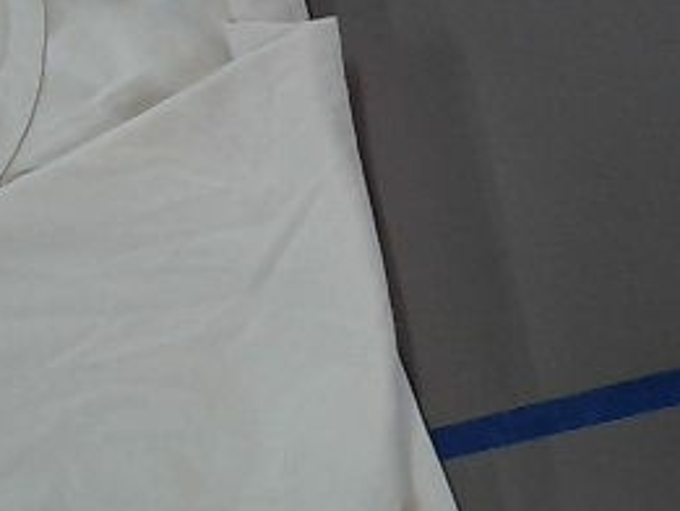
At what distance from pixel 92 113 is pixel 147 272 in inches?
2.23

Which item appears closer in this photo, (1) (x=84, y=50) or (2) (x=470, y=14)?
(2) (x=470, y=14)

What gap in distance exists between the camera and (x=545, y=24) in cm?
33.9

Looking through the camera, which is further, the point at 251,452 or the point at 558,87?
the point at 251,452

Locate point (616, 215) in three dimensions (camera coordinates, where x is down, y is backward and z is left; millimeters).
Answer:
(-11, -336, -78)

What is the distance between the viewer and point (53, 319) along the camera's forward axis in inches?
16.31

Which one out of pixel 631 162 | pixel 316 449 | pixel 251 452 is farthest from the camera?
pixel 251 452

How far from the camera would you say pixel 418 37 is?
0.36m

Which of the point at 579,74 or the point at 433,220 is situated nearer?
the point at 579,74

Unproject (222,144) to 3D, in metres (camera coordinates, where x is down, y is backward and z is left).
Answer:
(-0.034, -0.368, 0.036)

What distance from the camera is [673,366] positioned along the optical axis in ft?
1.09

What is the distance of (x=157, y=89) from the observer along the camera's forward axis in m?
0.39

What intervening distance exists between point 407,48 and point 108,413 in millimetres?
157

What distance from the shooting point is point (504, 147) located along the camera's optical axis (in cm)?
34.8

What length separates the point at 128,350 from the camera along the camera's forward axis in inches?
15.85

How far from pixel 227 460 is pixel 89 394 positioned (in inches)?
2.23

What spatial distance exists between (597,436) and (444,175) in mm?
87

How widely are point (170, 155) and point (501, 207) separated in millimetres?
107

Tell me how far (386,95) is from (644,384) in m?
0.11

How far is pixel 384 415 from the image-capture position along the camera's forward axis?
0.34 m

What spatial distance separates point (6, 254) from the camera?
420 millimetres

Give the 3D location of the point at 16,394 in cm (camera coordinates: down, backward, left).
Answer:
(4.7, -42.2, 10.9)

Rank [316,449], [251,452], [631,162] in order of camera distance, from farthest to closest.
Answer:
[251,452]
[316,449]
[631,162]
